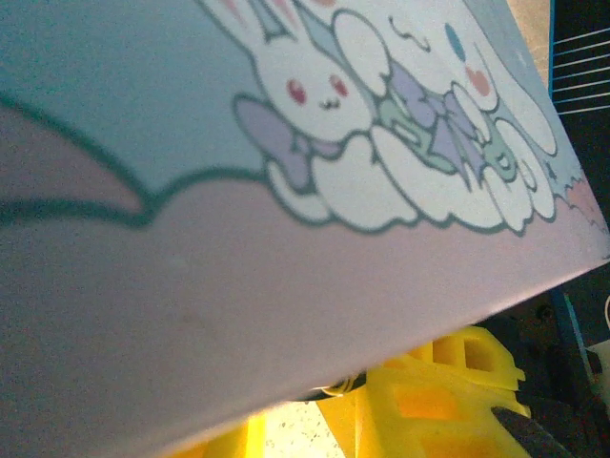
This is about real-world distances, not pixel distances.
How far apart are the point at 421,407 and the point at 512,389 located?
0.218 ft

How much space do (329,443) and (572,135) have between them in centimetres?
61.1

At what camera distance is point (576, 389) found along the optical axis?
0.405ft

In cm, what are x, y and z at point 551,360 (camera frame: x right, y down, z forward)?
(8.8, 4.7, 13.1)

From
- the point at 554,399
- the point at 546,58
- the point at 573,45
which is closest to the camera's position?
the point at 554,399

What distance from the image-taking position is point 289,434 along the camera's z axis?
0.186m

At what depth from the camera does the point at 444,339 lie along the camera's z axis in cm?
12.7

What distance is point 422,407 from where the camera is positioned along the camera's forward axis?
7.1 cm

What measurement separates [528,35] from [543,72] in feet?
0.289

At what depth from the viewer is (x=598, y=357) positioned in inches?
5.34

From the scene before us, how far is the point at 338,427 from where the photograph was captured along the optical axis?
0.400ft

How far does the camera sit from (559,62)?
0.582m

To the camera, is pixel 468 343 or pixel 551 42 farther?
pixel 551 42

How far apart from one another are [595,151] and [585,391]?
1.906ft

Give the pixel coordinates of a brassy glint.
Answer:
[338, 386]

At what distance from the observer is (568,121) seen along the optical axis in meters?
0.579

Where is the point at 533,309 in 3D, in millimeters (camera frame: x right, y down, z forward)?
(89, 32, 143)

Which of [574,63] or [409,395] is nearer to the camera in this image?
[409,395]
